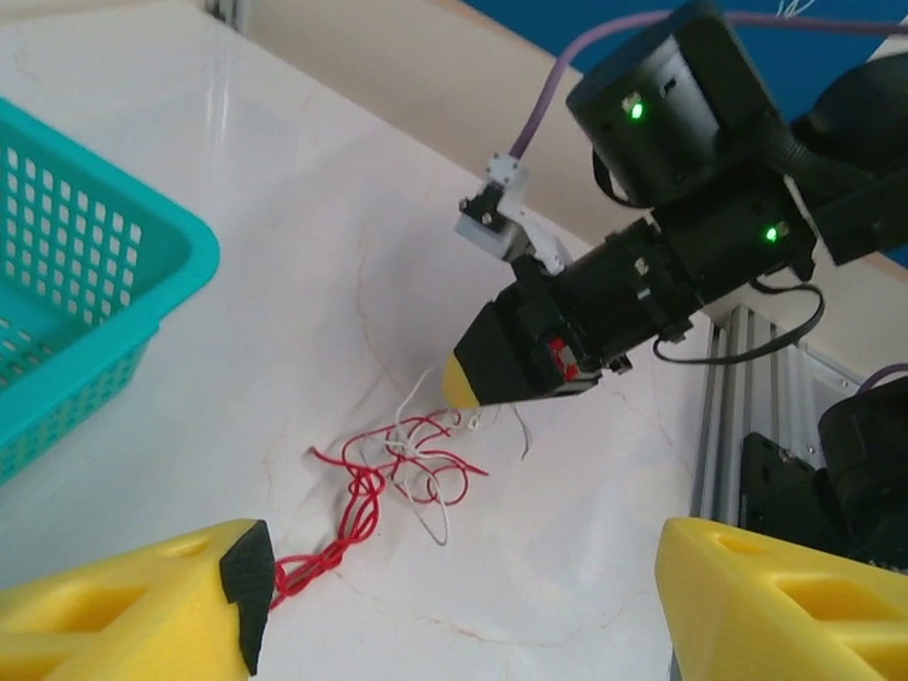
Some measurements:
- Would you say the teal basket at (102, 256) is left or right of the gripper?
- left
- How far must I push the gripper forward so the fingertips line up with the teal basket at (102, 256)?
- 20.6cm
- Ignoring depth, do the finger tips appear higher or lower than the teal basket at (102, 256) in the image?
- lower
